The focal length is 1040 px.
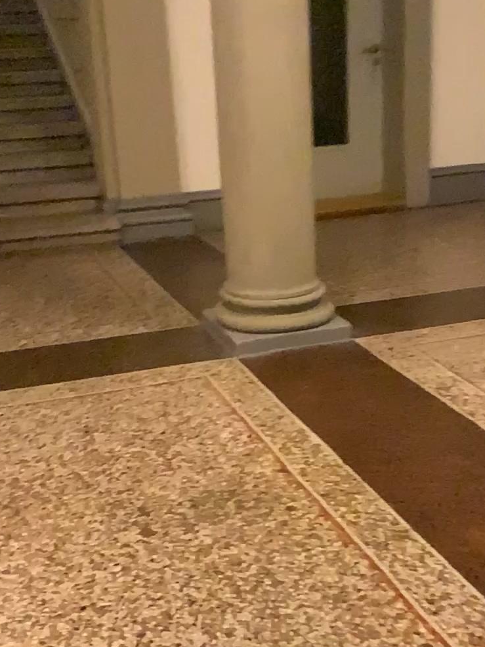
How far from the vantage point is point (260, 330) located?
4.38 metres

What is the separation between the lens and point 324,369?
4.10 m

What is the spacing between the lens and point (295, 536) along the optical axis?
283 centimetres

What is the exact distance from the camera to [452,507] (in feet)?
9.66

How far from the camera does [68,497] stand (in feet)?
10.2

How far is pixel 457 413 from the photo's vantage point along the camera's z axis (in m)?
3.61

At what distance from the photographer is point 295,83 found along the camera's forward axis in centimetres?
422

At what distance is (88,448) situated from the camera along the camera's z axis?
347cm

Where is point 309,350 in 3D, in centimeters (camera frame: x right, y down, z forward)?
(28, 11, 433)

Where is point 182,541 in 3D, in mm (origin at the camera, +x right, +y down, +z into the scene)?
(-167, 597, 2826)

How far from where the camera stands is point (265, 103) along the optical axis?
4.20 metres

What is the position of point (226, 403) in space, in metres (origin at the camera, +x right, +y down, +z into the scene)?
(-0.06, 0.29, 3.79)
